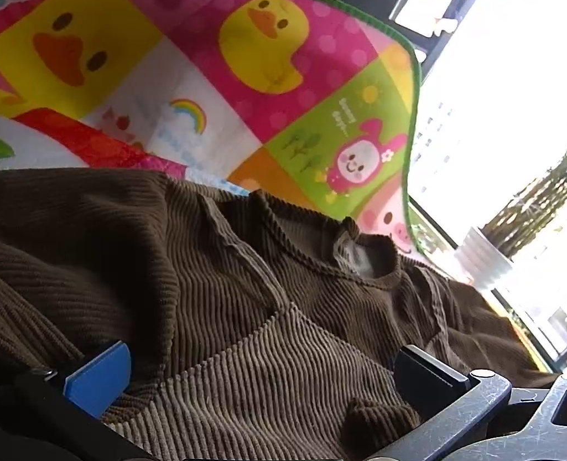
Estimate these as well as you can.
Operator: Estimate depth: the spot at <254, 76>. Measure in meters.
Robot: 0.470 meters.
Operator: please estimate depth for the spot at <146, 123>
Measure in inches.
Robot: 18.1 inches.
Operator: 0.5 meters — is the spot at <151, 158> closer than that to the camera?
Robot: Yes.
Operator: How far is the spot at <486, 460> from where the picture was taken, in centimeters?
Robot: 5.8 centimeters.
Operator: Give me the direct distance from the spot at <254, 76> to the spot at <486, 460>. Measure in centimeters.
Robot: 47.4 centimeters.
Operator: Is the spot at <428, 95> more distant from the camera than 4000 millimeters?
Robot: No.
